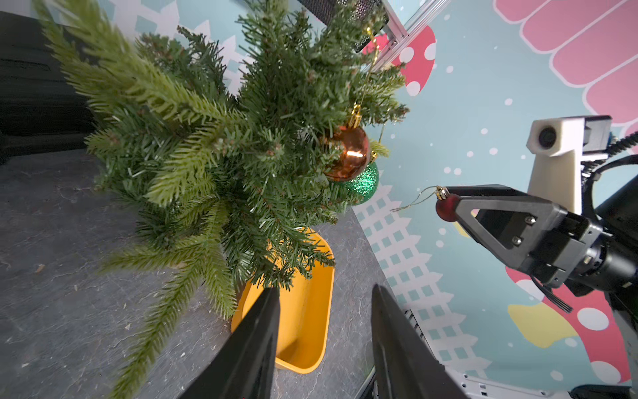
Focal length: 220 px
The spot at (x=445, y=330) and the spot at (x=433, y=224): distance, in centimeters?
roughly 30.9 centimeters
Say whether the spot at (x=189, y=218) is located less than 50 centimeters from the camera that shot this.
yes
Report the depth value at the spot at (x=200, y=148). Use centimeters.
roughly 13.7 centimeters
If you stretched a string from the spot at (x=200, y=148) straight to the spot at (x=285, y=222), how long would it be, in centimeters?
roughly 10.9 centimeters
